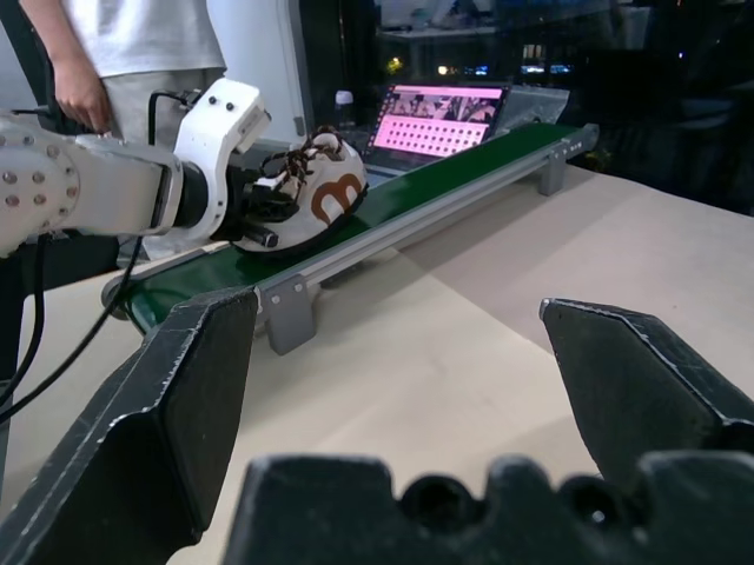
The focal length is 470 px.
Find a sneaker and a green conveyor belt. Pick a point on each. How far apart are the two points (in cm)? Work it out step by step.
Sneaker: at (297, 205), depth ~ 40.3 cm
Green conveyor belt: at (224, 270), depth ~ 39.0 cm
Offset in the image plane ~ 8.1 cm
Depth offset = 40.3 - 39.0 = 1.3 cm
Distance = sqrt(offset in the image plane**2 + depth offset**2) = sqrt(8.1**2 + 1.3**2) = 8.2 cm
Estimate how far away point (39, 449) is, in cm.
34.1
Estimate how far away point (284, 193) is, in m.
0.396
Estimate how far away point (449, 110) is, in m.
0.920
